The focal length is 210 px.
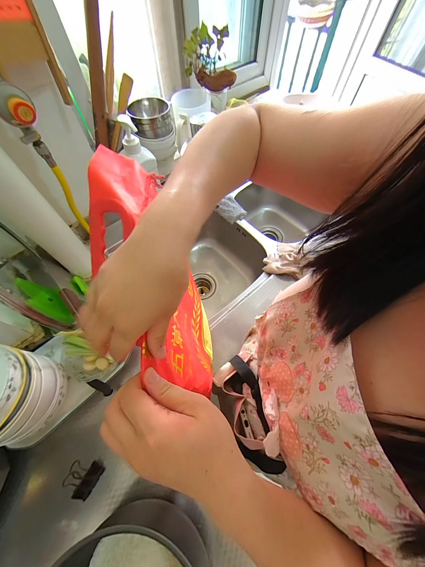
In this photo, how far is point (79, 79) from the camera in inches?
20.89

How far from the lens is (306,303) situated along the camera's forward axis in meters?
0.247

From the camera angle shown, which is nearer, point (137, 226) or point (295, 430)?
point (137, 226)

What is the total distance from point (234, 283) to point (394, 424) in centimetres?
67.7

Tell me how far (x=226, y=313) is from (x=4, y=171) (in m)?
0.522

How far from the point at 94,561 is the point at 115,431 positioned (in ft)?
1.309

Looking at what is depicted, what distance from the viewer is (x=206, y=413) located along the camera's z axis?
0.590ft

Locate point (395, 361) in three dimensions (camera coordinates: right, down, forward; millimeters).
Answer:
(142, 61, 164)

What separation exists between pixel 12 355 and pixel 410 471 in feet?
1.635

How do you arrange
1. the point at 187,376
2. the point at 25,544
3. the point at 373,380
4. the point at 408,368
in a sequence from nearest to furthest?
the point at 408,368, the point at 373,380, the point at 187,376, the point at 25,544

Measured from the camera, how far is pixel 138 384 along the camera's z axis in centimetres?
18.6

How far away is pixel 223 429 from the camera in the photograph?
0.608 feet

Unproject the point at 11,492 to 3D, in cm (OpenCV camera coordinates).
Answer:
(-38.7, 40.3, 40.7)

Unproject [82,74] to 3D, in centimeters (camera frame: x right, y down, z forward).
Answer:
(-32.3, -51.8, 52.5)

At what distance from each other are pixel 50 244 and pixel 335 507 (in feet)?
2.083

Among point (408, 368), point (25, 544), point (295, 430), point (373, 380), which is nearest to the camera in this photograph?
point (408, 368)

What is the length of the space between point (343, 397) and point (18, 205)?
58.9 cm

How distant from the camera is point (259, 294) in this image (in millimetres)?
583

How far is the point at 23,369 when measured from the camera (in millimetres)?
340

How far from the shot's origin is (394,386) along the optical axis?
0.164m

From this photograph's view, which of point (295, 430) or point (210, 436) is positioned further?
point (295, 430)

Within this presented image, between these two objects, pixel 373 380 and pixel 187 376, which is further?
pixel 187 376

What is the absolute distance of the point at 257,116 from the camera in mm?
234
